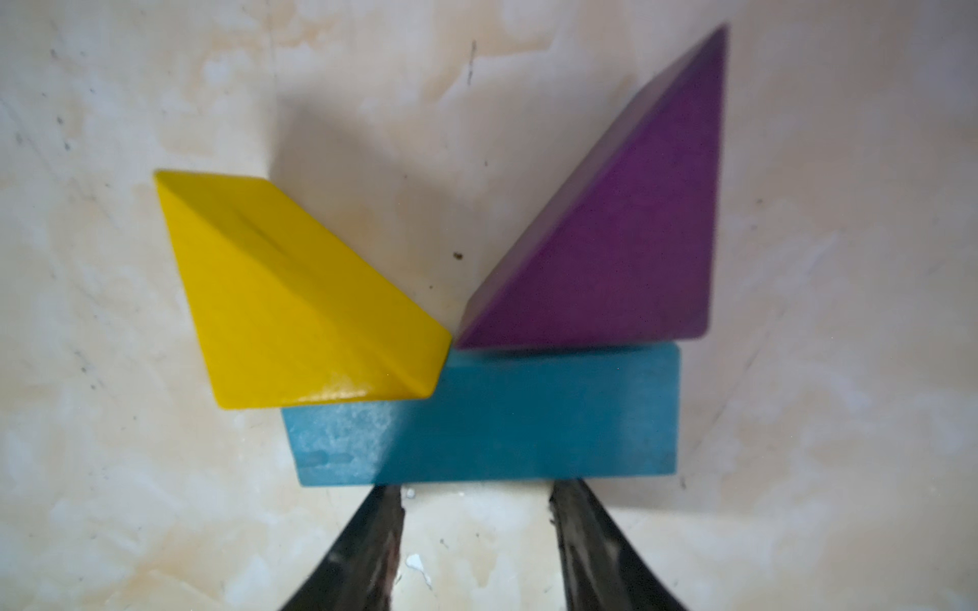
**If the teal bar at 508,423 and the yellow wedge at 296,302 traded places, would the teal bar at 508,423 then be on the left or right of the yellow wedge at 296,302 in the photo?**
left

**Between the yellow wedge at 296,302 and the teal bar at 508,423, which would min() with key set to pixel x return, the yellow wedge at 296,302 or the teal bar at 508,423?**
the yellow wedge

